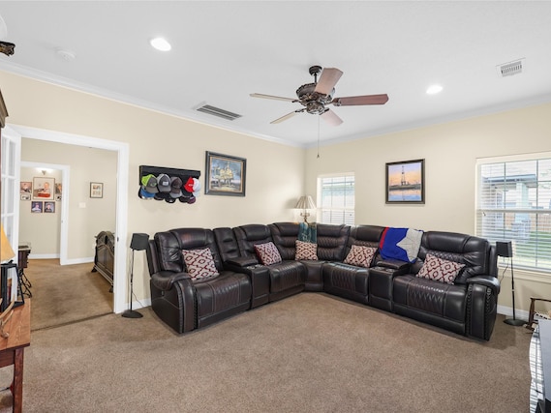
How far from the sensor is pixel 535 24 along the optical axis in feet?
6.89

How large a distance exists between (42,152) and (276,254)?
221 inches

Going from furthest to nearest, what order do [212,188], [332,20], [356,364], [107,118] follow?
[212,188]
[107,118]
[356,364]
[332,20]

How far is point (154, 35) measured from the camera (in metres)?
2.34

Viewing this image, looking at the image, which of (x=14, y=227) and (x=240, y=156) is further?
(x=240, y=156)

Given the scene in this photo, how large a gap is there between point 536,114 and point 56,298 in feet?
22.6

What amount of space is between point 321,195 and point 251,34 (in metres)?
4.12

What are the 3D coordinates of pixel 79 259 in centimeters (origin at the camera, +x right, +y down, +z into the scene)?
(-453, 124, 657)

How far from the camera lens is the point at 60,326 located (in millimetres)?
3181

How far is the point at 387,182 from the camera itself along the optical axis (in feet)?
16.0

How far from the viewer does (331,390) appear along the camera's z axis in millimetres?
2168

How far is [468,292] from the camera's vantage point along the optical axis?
10.1ft

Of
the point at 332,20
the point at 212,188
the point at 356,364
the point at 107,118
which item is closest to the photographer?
the point at 332,20

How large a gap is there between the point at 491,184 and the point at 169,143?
4582 mm

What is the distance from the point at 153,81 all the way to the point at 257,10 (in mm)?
1738

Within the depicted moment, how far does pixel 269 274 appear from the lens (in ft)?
13.1

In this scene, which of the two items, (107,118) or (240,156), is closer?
(107,118)

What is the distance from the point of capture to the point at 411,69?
9.23ft

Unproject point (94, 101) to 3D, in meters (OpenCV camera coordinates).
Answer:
(-2.20, -1.28, 3.44)

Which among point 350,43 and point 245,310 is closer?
point 350,43

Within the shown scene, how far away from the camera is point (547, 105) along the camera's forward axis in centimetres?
341

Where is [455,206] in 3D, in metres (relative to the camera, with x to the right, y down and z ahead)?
(2.65, 0.00, 4.13)

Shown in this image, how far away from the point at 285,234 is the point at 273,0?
3804 mm
